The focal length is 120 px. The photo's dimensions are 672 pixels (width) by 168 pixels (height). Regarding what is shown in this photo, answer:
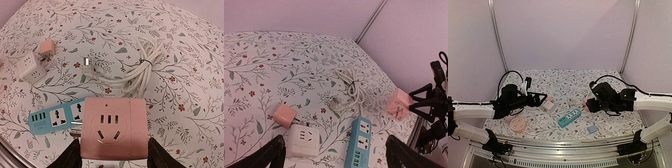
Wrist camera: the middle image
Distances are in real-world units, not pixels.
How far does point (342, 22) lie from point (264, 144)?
71.4cm

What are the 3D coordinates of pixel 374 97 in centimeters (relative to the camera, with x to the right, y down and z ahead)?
(16.7, 6.5, 48.2)

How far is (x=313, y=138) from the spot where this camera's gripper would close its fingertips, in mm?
128

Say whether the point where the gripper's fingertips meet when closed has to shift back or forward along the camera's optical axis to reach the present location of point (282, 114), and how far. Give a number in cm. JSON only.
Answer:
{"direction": "forward", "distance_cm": 14.1}

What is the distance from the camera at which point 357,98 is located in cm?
38.4

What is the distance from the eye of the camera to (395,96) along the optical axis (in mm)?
281

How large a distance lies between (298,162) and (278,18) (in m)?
0.54

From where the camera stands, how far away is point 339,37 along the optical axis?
757 millimetres

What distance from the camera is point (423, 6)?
48.8 centimetres

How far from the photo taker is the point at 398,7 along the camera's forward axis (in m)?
0.61

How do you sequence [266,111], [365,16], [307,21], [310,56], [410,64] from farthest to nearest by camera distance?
[365,16], [410,64], [307,21], [310,56], [266,111]

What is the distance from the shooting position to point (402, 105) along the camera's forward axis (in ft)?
0.87

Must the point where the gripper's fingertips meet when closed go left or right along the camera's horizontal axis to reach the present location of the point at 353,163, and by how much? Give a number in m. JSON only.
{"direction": "right", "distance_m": 0.040}

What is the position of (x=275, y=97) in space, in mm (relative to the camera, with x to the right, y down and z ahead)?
(-153, 38, 281)

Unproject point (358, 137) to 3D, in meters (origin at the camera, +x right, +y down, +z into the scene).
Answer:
(0.059, 0.141, 0.278)

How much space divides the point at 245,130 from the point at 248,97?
8.4 centimetres

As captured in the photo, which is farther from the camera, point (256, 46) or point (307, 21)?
point (307, 21)

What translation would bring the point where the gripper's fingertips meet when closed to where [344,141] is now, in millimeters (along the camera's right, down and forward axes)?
(25, 103, 194)

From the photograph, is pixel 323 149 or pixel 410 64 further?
pixel 410 64

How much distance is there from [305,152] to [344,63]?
438mm

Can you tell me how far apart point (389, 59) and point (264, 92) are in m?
0.74

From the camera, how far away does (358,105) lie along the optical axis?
1.321 feet

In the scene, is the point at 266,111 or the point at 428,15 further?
the point at 428,15

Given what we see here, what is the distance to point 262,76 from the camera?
0.982 feet

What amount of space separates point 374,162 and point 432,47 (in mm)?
672

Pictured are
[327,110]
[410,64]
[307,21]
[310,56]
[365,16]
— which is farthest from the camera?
[365,16]

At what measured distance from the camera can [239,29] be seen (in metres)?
0.35
